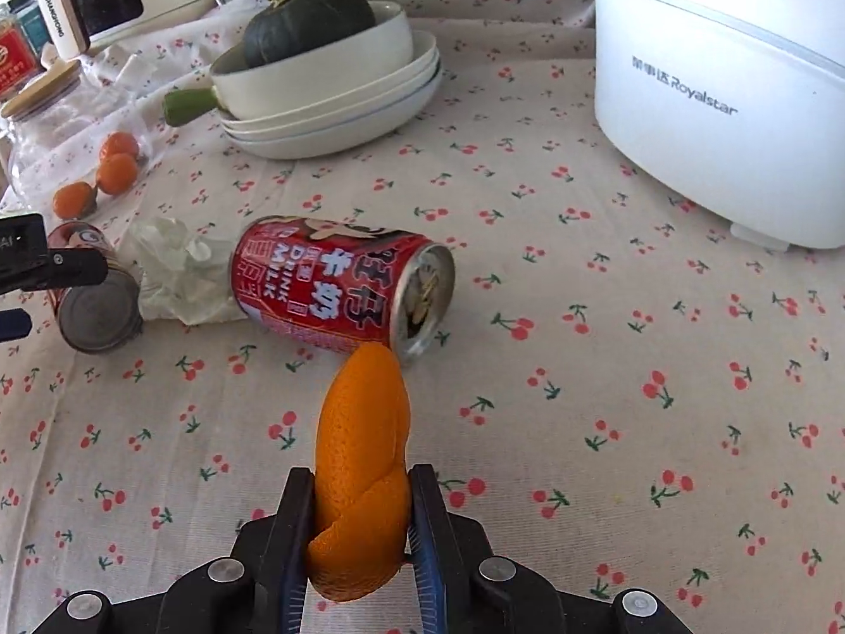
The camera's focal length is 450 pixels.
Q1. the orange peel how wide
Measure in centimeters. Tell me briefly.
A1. Somewhere near 2.3 centimetres.

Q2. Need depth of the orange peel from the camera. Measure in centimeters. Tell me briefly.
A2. The camera is 10.1 centimetres from the orange peel.

